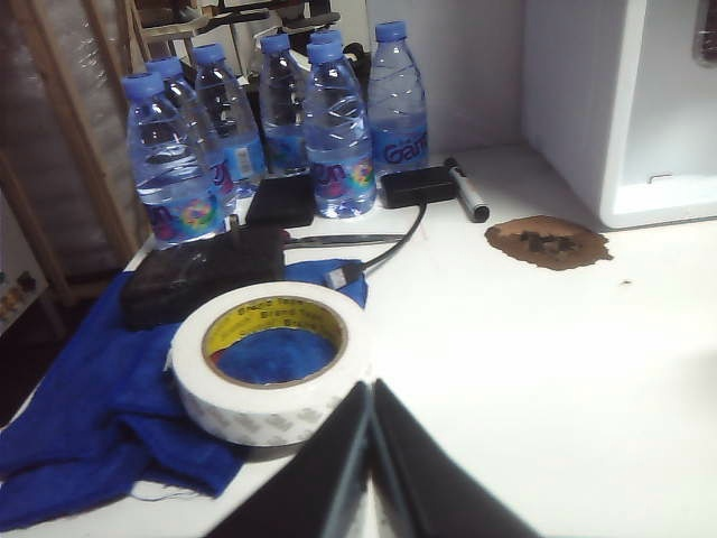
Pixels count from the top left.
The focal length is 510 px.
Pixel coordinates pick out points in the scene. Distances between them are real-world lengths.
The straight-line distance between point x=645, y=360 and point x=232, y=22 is 3405 millimetres.
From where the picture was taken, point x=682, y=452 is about 259 millimetres away.
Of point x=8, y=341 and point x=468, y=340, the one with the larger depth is point x=8, y=341.
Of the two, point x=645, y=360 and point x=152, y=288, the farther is point x=152, y=288.
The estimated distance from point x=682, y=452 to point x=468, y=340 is 134 millimetres.
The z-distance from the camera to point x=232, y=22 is 3154 millimetres.
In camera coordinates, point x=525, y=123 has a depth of 610 millimetres.
